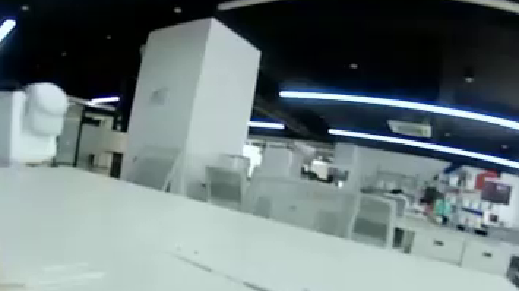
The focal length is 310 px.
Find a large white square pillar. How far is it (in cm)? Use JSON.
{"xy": [196, 84], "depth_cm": 272.9}
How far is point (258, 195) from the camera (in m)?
1.37
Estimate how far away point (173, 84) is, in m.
2.90
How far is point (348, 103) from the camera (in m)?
4.26
